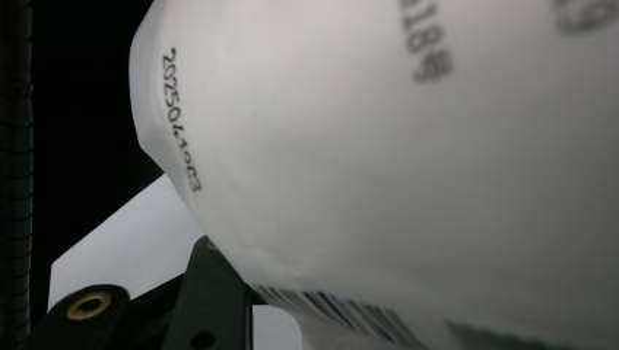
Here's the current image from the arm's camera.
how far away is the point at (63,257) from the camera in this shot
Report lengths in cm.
It's roughly 31.8 cm from the lens.
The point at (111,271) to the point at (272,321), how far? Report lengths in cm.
approx 17.4 cm
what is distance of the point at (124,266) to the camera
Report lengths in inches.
Close to 10.2 in.
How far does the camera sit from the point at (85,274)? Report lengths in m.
0.275 m.
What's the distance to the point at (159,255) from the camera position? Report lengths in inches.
Depth: 9.8 in.
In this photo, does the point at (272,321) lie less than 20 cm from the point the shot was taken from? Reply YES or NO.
YES
